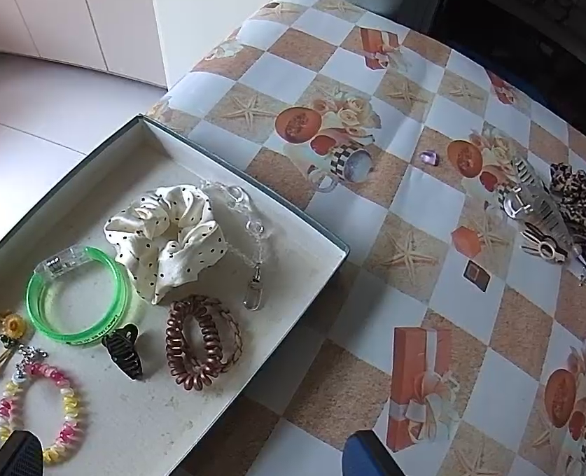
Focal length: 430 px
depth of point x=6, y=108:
1.123 m
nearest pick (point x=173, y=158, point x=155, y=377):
Point x=155, y=377
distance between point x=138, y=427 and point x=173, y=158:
0.227 m
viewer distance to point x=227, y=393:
0.282 m
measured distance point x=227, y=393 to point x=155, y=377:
0.051 m
